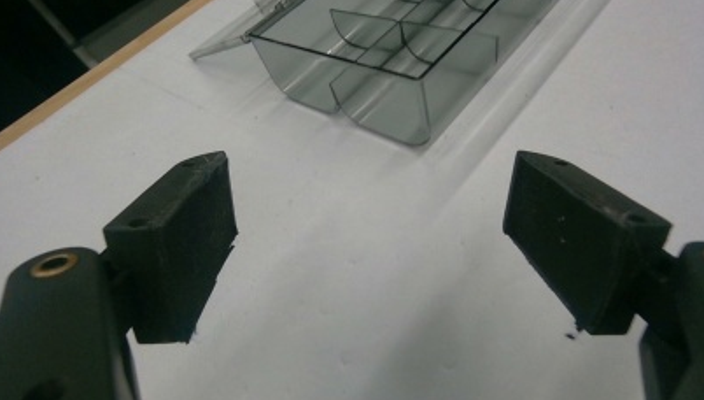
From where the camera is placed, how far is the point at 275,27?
0.741 ft

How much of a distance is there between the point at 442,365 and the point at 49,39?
5.438 ft

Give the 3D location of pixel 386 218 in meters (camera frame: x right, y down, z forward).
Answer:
(0.015, 0.008, 0.171)

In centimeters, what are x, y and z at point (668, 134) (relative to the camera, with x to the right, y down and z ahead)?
(13.2, -2.8, 15.8)

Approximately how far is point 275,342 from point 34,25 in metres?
1.60

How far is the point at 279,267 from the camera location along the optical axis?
170mm

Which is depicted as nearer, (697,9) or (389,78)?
(389,78)

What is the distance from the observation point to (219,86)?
0.924ft

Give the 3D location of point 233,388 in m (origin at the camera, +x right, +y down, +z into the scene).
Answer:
(-0.044, 0.071, 0.142)

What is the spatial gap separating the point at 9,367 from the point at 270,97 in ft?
0.74

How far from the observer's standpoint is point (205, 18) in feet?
1.22

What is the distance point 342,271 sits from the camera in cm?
16.1

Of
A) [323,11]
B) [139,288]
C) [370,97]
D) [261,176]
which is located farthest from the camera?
[323,11]

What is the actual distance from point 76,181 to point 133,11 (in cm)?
149.4

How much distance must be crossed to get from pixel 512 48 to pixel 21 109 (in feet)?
5.44

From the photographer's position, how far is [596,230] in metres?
0.07

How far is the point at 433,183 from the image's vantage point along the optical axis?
6.92 inches

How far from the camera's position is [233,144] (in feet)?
0.77

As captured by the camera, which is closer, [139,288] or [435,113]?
[139,288]

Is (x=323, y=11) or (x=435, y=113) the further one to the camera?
(x=323, y=11)

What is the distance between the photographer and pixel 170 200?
3.12 inches

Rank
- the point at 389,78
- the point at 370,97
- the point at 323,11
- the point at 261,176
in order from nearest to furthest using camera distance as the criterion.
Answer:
1. the point at 389,78
2. the point at 370,97
3. the point at 261,176
4. the point at 323,11

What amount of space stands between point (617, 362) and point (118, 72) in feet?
1.35
